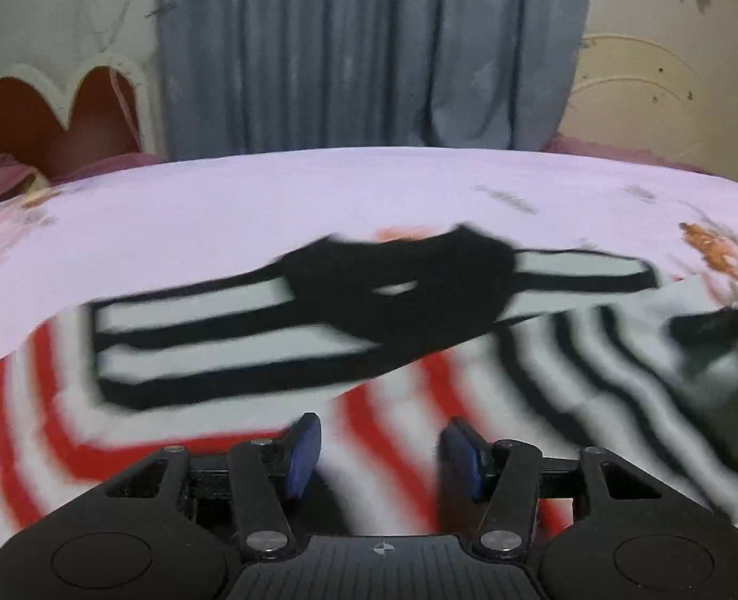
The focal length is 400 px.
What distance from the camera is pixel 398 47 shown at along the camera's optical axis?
1.201 m

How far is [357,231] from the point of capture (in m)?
0.286

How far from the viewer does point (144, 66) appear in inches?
44.56

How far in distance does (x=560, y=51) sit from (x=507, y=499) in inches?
64.87

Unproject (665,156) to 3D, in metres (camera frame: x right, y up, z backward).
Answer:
(1.524, 0.791, -1.577)

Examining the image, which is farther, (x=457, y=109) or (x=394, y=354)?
(x=457, y=109)

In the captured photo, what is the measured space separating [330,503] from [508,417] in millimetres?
84

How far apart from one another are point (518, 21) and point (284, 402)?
1544 mm

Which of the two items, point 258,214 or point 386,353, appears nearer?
point 386,353

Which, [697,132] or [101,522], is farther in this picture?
[697,132]

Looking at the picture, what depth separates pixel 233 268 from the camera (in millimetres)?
245

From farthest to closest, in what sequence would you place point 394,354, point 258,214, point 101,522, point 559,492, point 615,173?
point 615,173 → point 258,214 → point 394,354 → point 559,492 → point 101,522

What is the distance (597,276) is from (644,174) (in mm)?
359

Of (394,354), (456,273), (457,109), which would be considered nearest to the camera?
(394,354)

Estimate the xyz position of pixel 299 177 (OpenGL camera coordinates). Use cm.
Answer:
(-6.6, 11.6, -36.5)

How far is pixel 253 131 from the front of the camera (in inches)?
51.74

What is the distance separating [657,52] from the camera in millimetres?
1246

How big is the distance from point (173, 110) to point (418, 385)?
4.814 feet

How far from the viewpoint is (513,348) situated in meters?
0.193

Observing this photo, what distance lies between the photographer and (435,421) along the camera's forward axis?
0.530 feet

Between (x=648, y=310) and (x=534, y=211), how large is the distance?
14.6 cm

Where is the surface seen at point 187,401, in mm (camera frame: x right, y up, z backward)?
(-83, -44, -165)

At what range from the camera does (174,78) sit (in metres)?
1.154
